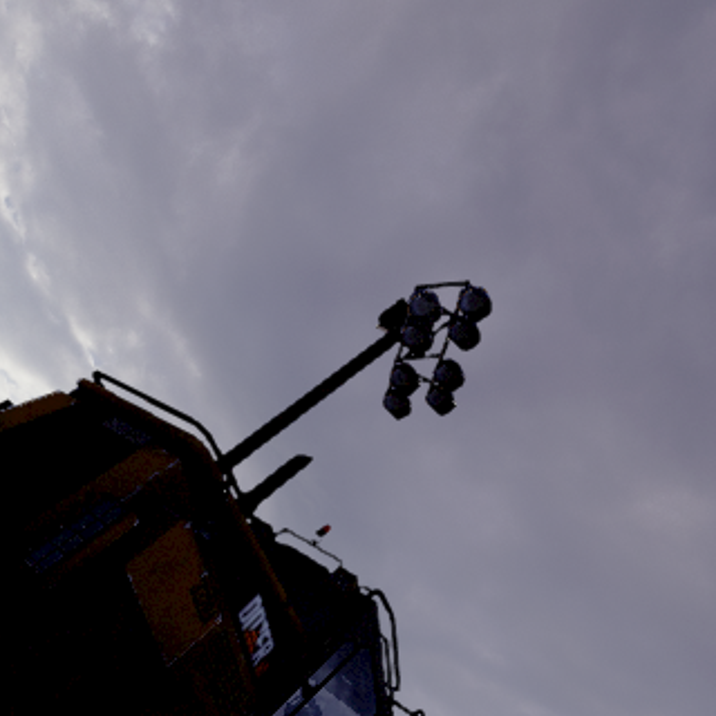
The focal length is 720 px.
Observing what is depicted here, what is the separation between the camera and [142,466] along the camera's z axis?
365 centimetres

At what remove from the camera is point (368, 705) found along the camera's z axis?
262 inches

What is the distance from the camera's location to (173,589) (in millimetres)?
3459

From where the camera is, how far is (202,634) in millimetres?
3746

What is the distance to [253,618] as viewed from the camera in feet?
15.4

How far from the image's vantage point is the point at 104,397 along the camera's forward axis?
4.30 metres

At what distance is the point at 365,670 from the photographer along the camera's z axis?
6307 millimetres

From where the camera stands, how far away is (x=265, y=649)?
4.92m

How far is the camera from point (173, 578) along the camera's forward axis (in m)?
3.44
